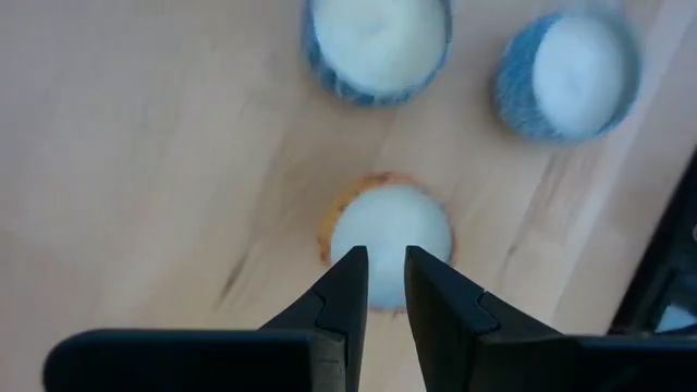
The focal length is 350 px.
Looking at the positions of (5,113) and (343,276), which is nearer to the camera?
(343,276)

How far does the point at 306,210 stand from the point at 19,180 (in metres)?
0.127

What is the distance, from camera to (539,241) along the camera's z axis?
0.205 m

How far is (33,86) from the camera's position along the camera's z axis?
15.0cm

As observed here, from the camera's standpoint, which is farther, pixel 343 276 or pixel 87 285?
pixel 87 285

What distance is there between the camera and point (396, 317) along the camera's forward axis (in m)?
0.195

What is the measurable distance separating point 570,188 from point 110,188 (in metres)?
0.242

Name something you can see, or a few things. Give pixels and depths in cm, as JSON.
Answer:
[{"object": "orange candle tin", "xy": [389, 231], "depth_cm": 14.5}]

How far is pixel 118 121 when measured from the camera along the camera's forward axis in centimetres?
15.8

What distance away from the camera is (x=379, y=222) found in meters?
0.144

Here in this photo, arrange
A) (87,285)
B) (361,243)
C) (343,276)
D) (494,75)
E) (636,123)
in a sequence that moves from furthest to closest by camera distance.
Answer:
1. (636,123)
2. (494,75)
3. (87,285)
4. (361,243)
5. (343,276)

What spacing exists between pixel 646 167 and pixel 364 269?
0.220 metres

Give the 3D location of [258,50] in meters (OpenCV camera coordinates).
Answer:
(-0.044, -0.070, 0.164)

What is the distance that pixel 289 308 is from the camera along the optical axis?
66mm

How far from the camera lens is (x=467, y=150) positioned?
0.189 metres

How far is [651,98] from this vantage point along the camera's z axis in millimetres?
206

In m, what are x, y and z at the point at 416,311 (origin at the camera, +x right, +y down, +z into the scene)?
(0.016, 0.029, 0.089)
